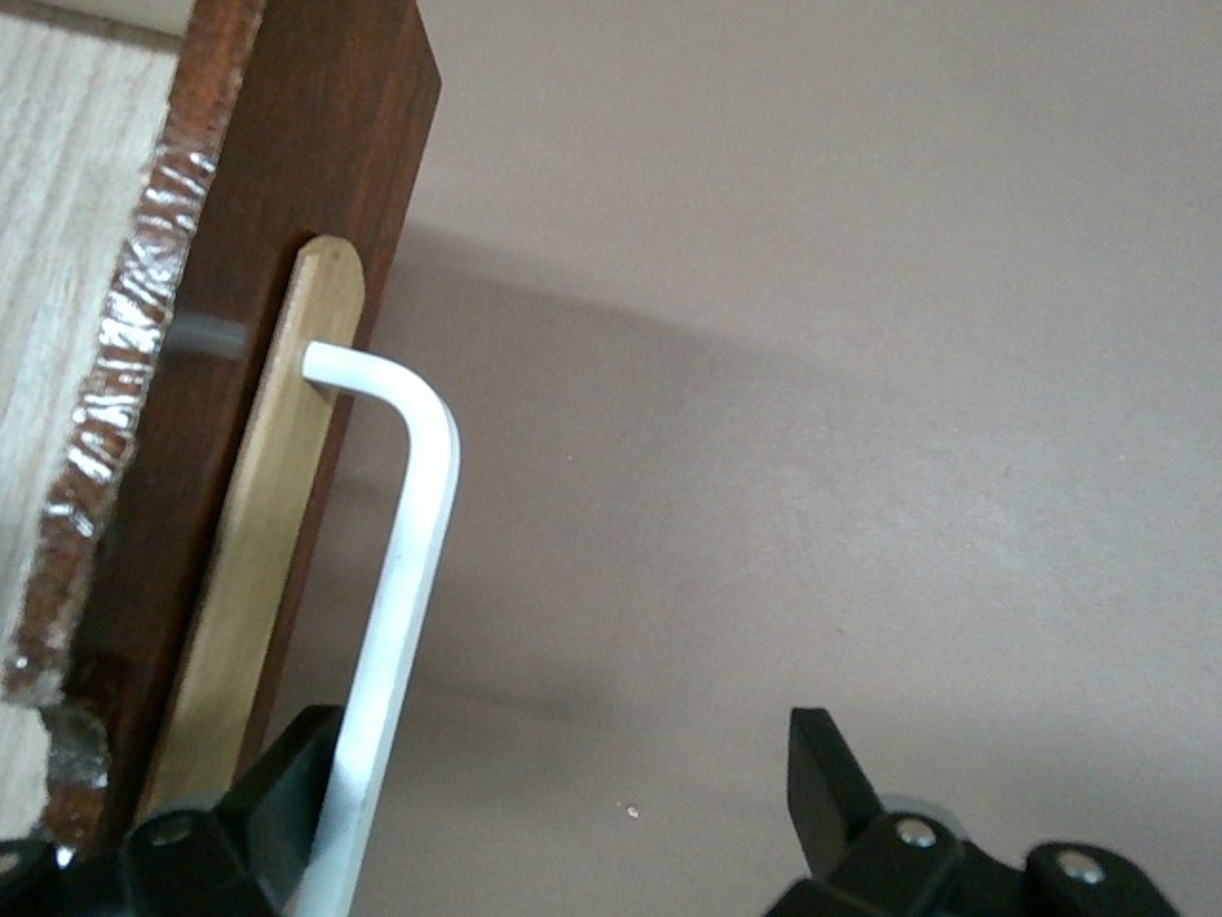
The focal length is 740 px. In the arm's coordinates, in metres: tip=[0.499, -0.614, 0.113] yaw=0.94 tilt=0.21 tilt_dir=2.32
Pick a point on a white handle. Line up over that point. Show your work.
White handle: at (422, 516)
Going straight down, the gripper lands at: (580, 663)
Gap right in the picture ≈ -0.024 m
Gap up in the picture ≈ 0.050 m
Picture right, in the arm's axes = (cos(yaw), sin(yaw)) = (cos(0.94), sin(0.94)) = (0.590, 0.808)
Picture up, in the arm's axes = (-sin(yaw), cos(yaw)) = (-0.808, 0.590)
Move = gap right × picture right + gap up × picture up = -0.024 × (0.590, 0.808) + 0.050 × (-0.808, 0.590) = (-0.055, 0.010) m
Goal = tip + move = (0.499, -0.614) + (-0.055, 0.010) = (0.444, -0.604) m
Length of the move = √((-0.055)² + 0.010²) = 0.056 m
Already lined up (within 0.02 m)? 0.056 ≥ 0.02, so no
